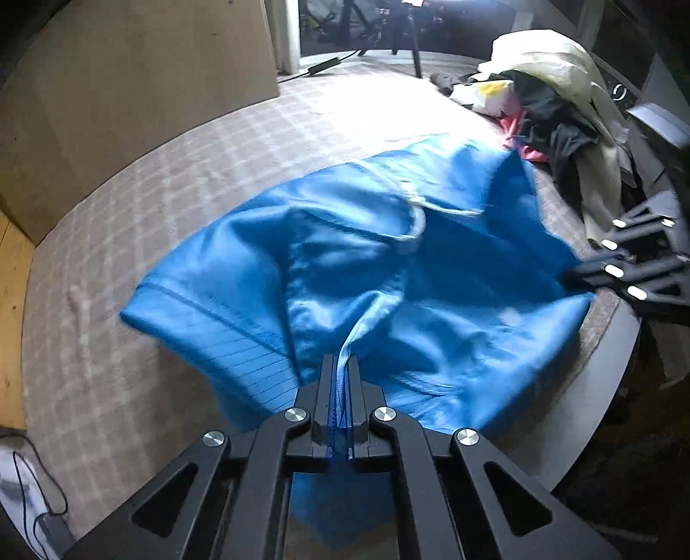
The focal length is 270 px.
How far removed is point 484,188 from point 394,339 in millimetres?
130

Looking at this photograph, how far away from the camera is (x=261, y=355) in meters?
0.118

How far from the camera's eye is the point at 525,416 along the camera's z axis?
0.153 meters

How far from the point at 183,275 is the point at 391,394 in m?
0.127

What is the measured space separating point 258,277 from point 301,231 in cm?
3.6

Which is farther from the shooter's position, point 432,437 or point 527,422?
point 527,422

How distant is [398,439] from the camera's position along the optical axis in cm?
6.1

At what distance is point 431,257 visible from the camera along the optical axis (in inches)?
6.54

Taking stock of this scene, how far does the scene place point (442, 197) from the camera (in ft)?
0.540

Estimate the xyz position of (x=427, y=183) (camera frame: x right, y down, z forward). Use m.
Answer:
(0.060, -0.075, 0.170)

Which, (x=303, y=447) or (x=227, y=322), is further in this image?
(x=227, y=322)

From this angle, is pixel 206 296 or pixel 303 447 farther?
pixel 206 296

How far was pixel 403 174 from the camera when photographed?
0.567 feet

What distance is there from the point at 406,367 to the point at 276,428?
0.314 feet

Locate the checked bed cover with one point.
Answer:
[151,181]

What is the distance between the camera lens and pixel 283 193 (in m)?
0.159

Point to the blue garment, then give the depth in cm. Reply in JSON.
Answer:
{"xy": [367, 267], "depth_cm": 15.1}

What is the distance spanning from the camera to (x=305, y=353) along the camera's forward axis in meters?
0.126

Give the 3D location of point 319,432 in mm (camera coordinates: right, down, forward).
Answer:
(-7, 41, 68)
